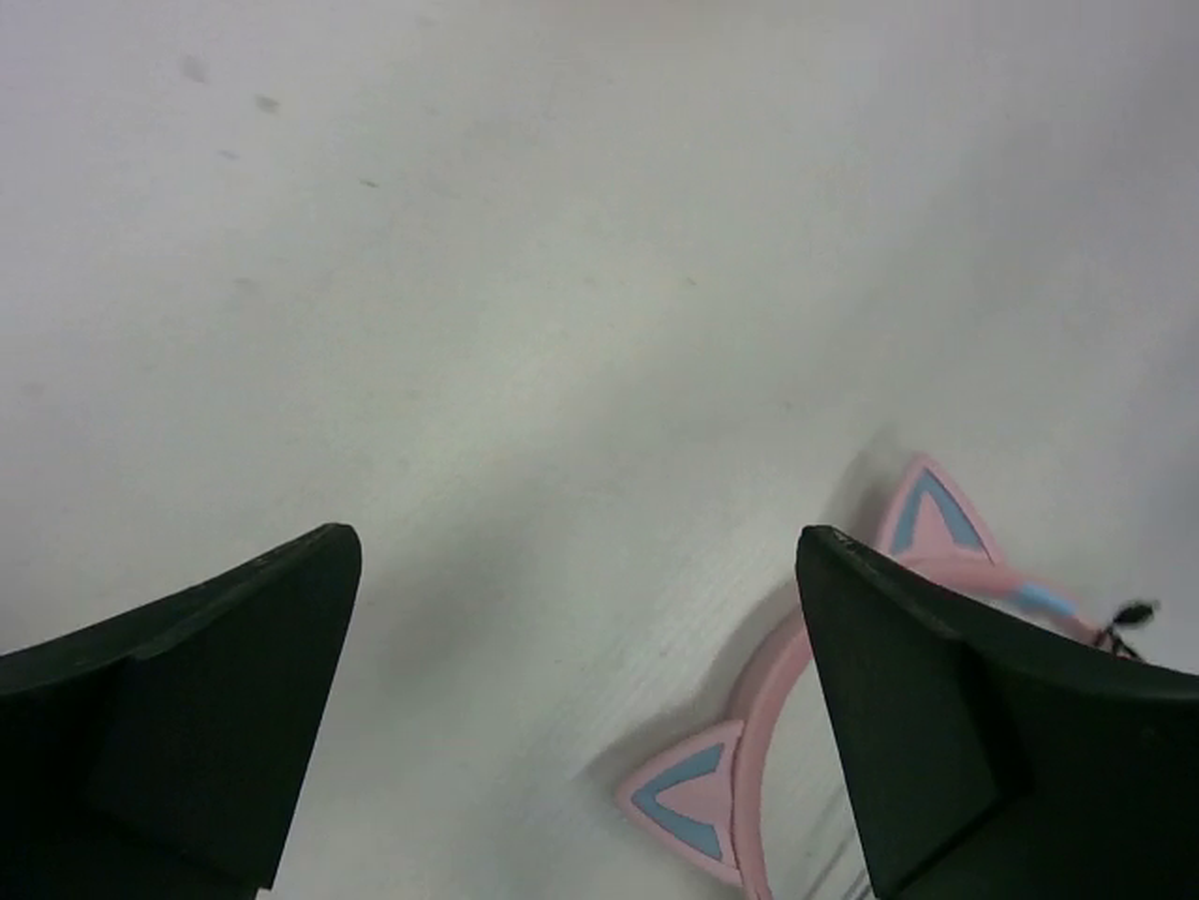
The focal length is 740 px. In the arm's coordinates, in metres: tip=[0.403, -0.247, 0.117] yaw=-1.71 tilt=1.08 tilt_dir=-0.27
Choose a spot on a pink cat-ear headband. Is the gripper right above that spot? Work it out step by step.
Pink cat-ear headband: pixel (697, 795)
Spot straight below the gripper: (516, 561)
Offset right in the picture ~ 0.064 m
Offset up in the picture ~ -0.081 m
Picture right, in the arm's axes = (cos(yaw), sin(yaw)) = (cos(-1.71), sin(-1.71)) = (-0.139, -0.990)
Picture up, in the arm's axes = (-sin(yaw), cos(yaw)) = (0.990, -0.139)
Move = offset right * picture right + offset up * picture up = 0.064 * (-0.139, -0.990) + (-0.081) * (0.990, -0.139) = (-0.089, -0.052) m
Target = tip + move = (0.403, -0.247) + (-0.089, -0.052) = (0.314, -0.299) m
Distance to move = sqrt((-0.089)**2 + (-0.052)**2) = 0.103 m
Lined up (within 0.02 m)? 0.103 >= 0.02, so no
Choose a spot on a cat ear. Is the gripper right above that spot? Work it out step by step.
Cat ear: pixel (930, 524)
Spot straight below the gripper: (516, 561)
Offset right in the picture ~ 0.169 m
Offset up in the picture ~ 0.016 m
Picture right, in the arm's axes = (cos(yaw), sin(yaw)) = (cos(-1.71), sin(-1.71)) = (-0.139, -0.990)
Picture up, in the arm's axes = (-sin(yaw), cos(yaw)) = (0.990, -0.139)
Move = offset right * picture right + offset up * picture up = 0.169 * (-0.139, -0.990) + 0.016 * (0.990, -0.139) = (-0.008, -0.170) m
Target = tip + move = (0.403, -0.247) + (-0.008, -0.170) = (0.395, -0.417) m
Distance to move = sqrt((-0.008)**2 + (-0.170)**2) = 0.170 m
Lined up (within 0.02 m)? 0.170 >= 0.02, so no
